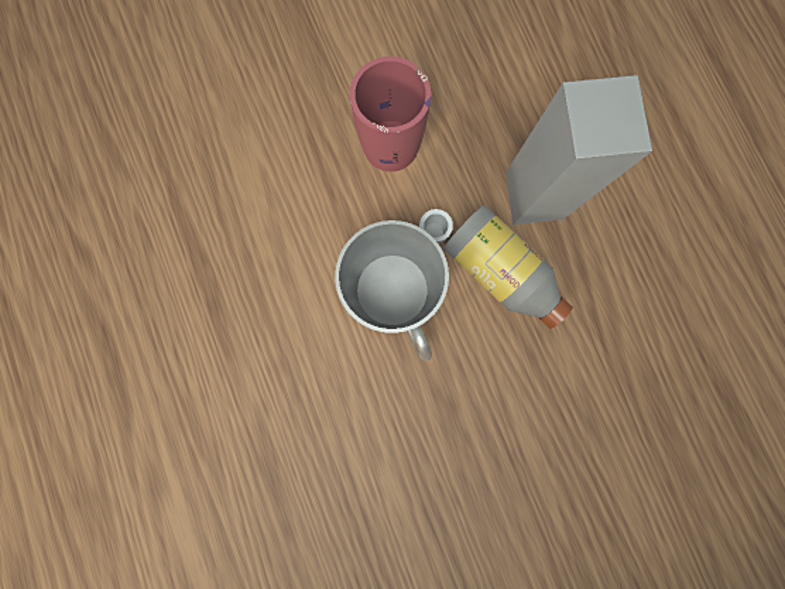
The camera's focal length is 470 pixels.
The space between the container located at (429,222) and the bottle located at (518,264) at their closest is 0.4 centimeters.
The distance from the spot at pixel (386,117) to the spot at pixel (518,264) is 21.1 centimeters.
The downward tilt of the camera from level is 83°.
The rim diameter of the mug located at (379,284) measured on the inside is 8.6 centimeters.
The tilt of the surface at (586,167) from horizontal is 90°.
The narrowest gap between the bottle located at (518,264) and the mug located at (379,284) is 2.2 centimeters.
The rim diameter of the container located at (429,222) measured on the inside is 2.4 centimeters.
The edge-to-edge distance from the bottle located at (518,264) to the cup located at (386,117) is 8.5 centimeters.
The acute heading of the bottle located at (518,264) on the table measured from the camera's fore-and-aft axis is 45°.
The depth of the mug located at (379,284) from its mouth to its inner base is 9.2 centimeters.
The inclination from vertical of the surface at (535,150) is 0°.
